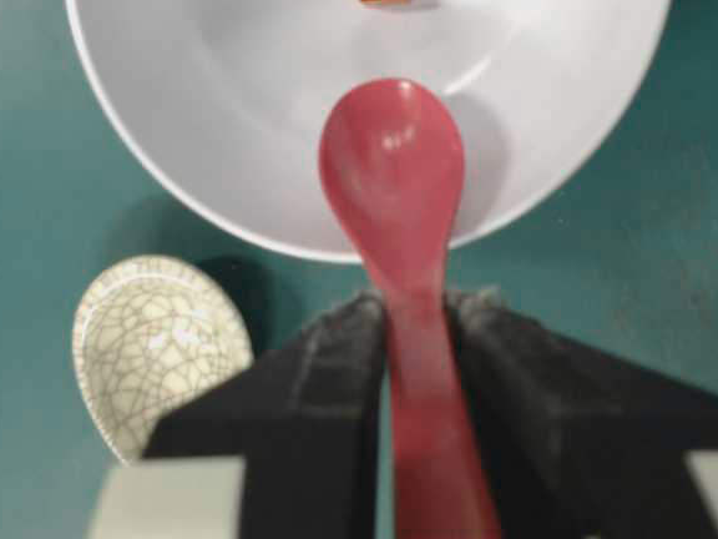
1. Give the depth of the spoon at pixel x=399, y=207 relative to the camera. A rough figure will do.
From the viewpoint of this photo, the spoon at pixel x=399, y=207 is 182 mm away.
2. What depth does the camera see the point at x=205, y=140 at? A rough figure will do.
The point at x=205, y=140 is at a depth of 232 mm.
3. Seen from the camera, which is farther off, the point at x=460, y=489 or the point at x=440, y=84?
Out of the point at x=460, y=489 and the point at x=440, y=84, the one further from the camera is the point at x=440, y=84.
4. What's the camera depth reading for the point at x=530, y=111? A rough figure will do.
The camera is separated from the point at x=530, y=111 by 228 mm.
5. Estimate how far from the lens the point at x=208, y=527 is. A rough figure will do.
As far as I can tell, the point at x=208, y=527 is 68 mm from the camera.
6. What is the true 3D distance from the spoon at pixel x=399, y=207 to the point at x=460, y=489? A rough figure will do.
The point at x=460, y=489 lies at a distance from the spoon at pixel x=399, y=207 of about 78 mm.
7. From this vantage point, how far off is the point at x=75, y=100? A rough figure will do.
As far as I can tell, the point at x=75, y=100 is 286 mm from the camera.
